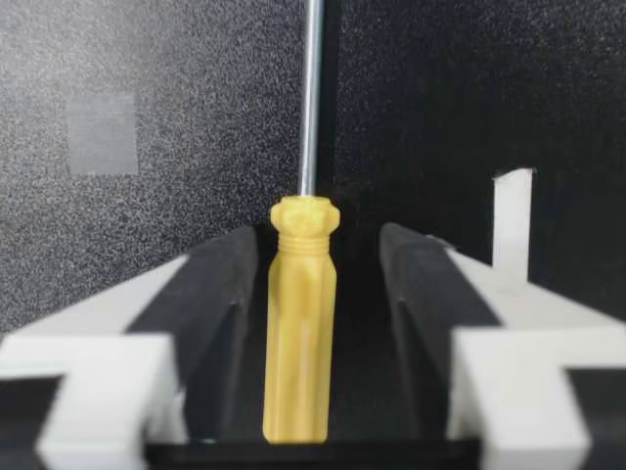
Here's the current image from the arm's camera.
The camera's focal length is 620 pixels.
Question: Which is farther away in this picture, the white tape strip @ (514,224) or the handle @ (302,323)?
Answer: the white tape strip

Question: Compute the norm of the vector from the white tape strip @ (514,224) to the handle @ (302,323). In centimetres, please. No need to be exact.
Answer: 6 centimetres

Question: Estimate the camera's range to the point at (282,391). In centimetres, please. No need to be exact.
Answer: 14 centimetres

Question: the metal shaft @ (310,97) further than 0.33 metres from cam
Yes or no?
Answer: no

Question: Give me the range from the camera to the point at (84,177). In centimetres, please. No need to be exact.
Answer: 16 centimetres

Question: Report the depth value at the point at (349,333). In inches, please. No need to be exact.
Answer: 6 inches

